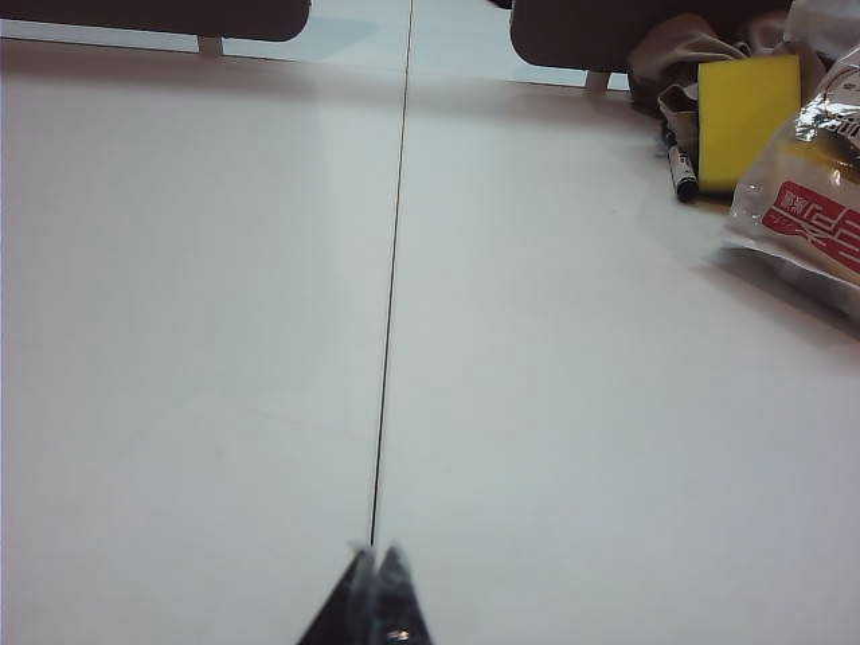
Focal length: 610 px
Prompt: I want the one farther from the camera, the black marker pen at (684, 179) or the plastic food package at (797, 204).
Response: the black marker pen

